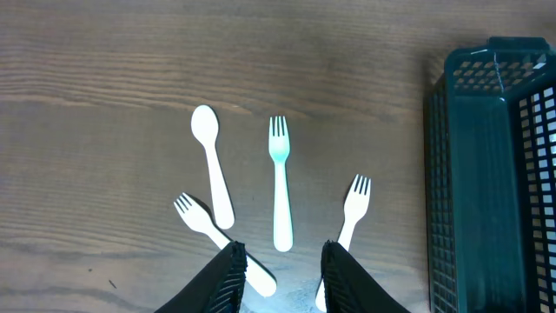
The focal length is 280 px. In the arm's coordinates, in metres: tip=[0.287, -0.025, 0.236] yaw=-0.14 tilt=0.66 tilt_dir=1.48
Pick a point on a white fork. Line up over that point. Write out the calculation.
White fork: at (279, 136)
Going straight down, the gripper lands at: (287, 227)
Error right in the picture ≈ -0.010 m
Error up in the picture ≈ 0.110 m
Picture right, in the arm's axes = (cos(yaw), sin(yaw)) = (cos(-0.14), sin(-0.14)) = (0.990, -0.140)
Picture up, in the arm's axes = (-sin(yaw), cos(yaw)) = (0.140, 0.990)
Move = error right × picture right + error up × picture up = -0.010 × (0.990, -0.140) + 0.110 × (0.140, 0.990) = (0.006, 0.110) m
New position = tip + move = (0.287, -0.025) + (0.006, 0.110) = (0.293, 0.085) m
Length of the move = √(0.006² + 0.110²) = 0.110 m
Already lined up (within 0.02 m)? 0.110 ≥ 0.02, so no
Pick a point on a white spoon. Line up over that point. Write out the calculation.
White spoon: at (203, 118)
Going straight down, the gripper lands at: (287, 227)
Error right in the picture ≈ -0.108 m
Error up in the picture ≈ 0.135 m
Picture right, in the arm's axes = (cos(yaw), sin(yaw)) = (cos(-0.14), sin(-0.14)) = (0.990, -0.140)
Picture up, in the arm's axes = (-sin(yaw), cos(yaw)) = (0.140, 0.990)
Move = error right × picture right + error up × picture up = -0.108 × (0.990, -0.140) + 0.135 × (0.140, 0.990) = (-0.088, 0.149) m
New position = tip + move = (0.287, -0.025) + (-0.088, 0.149) = (0.199, 0.124) m
Length of the move = √((-0.088)² + 0.149²) = 0.173 m
Already lined up (within 0.02 m)? 0.173 ≥ 0.02, so no
